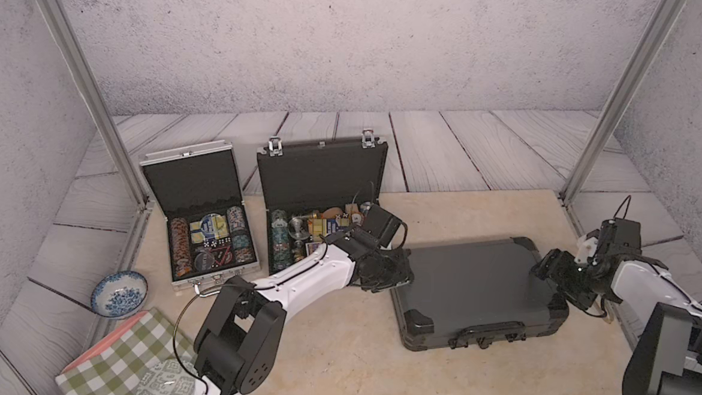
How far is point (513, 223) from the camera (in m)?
1.185
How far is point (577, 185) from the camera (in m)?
1.214
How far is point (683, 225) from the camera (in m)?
0.879
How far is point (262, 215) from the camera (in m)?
1.161
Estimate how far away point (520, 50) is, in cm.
96.8
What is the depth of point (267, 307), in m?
0.560
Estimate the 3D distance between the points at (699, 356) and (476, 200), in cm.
74.8
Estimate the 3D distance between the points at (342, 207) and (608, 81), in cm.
66.8
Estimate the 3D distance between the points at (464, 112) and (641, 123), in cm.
37.3
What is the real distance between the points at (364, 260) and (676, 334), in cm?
39.8
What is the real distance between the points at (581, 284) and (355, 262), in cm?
43.0
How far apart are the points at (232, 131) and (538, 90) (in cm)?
72.5
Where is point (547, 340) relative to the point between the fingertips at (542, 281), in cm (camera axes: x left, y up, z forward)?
-0.4, -12.1, -1.3
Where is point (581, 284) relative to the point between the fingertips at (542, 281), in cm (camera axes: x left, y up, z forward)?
0.0, 1.2, -14.9
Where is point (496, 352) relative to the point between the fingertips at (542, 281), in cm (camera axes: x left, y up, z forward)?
10.6, -14.6, -2.2
